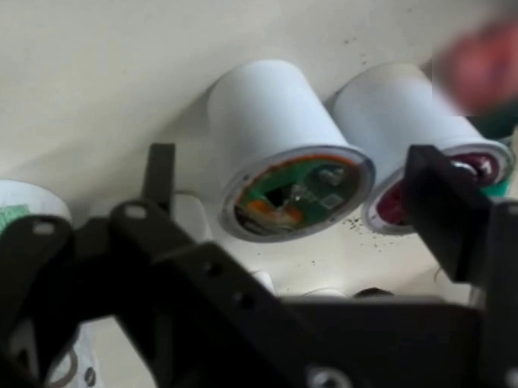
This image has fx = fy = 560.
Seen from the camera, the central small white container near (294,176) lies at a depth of 16 centimeters.
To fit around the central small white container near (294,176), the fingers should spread 4 centimeters.
